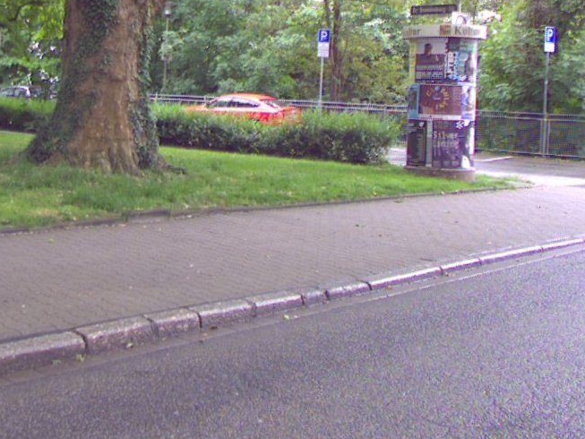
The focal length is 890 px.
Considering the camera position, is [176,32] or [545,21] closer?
[545,21]

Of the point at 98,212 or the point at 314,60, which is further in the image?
the point at 314,60

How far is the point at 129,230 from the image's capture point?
922cm

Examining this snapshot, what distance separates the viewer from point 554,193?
16394 mm

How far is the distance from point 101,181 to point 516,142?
2174 centimetres

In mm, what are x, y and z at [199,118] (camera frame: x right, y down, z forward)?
(-2458, -2533, 23614)

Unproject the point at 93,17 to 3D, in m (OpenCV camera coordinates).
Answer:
(-2.66, -2.62, 11.69)

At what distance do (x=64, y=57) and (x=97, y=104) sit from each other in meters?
0.90

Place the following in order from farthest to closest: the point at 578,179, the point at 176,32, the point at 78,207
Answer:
the point at 176,32 → the point at 578,179 → the point at 78,207

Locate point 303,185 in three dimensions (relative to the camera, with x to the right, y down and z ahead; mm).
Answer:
(116, -463, 13019)

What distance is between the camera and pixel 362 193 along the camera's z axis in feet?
44.5

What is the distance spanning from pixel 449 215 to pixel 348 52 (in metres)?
21.9

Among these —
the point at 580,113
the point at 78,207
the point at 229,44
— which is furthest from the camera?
the point at 229,44

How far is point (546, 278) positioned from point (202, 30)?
26.7 metres

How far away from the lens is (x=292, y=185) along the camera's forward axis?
13003 millimetres

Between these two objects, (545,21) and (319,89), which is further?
(319,89)

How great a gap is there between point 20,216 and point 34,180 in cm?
183

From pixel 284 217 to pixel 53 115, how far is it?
356cm

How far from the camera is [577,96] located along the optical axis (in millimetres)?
30201

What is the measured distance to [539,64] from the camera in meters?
27.4

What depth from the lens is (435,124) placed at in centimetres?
1731

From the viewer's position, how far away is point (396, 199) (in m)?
13.9

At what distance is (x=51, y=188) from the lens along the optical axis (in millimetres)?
10438
